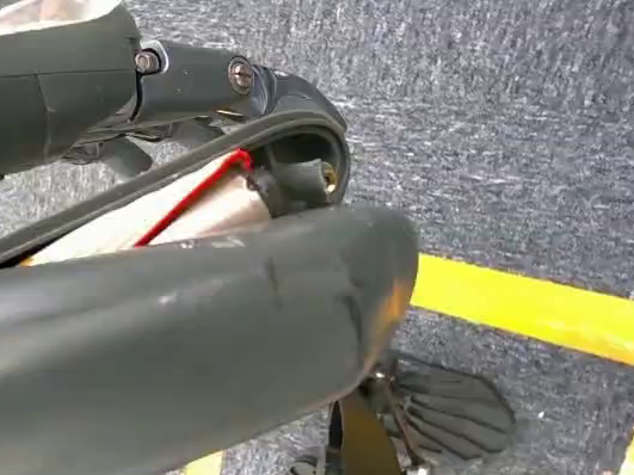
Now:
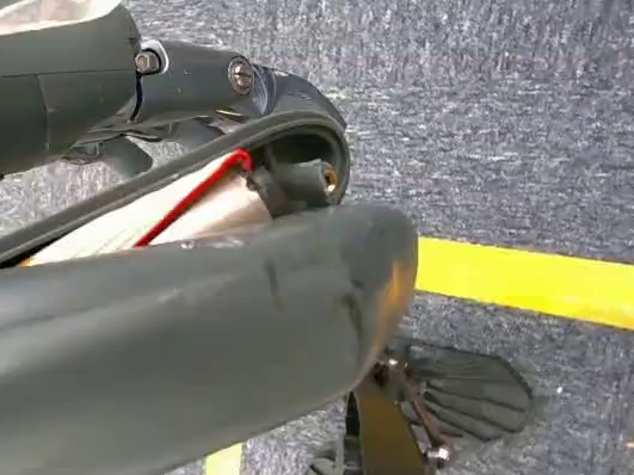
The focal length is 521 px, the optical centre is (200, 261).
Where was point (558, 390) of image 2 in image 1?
[539, 415]
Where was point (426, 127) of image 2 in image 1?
[431, 144]
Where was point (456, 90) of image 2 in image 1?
[464, 109]
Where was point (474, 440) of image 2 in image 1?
[453, 458]
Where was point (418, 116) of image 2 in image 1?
[424, 132]
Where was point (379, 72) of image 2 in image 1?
[389, 84]
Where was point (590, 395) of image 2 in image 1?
[570, 422]
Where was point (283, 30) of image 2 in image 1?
[296, 34]
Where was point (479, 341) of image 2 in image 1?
[466, 361]
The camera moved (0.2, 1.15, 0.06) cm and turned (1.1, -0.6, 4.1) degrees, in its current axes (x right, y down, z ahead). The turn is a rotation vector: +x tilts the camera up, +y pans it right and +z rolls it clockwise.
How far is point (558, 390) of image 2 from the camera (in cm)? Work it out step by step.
In image 1: (539, 415)
Lens distortion: small
Corrected for the turn = (539, 415) rotated by (-1.1, 0.6, -4.1) degrees = (559, 402)
Parallax in y = 402 - 390 = 12 px
Pixels from centre = 402 - 261 = 141 px
Depth = (focal length * move down - pixels from centre * move ahead) / parallax = (521 * 1.15 - 141 * 0.06) / 12 = (599.15 - 8.46) / 12 = 590.69 / 12 = 49.2 cm
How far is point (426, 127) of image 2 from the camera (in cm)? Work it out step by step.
In image 1: (431, 144)
Lens distortion: small
Corrected for the turn = (431, 144) rotated by (-1.1, 0.6, -4.1) degrees = (428, 138)
Parallax in y = 138 - 127 = 11 px
Pixels from centre = 138 - 261 = -123 px
Depth = (focal length * move down - pixels from centre * move ahead) / parallax = (521 * 1.15 - (-123) * 0.06) / 11 = (599.15 - (-7.38)) / 11 = 606.53 / 11 = 55.1 cm
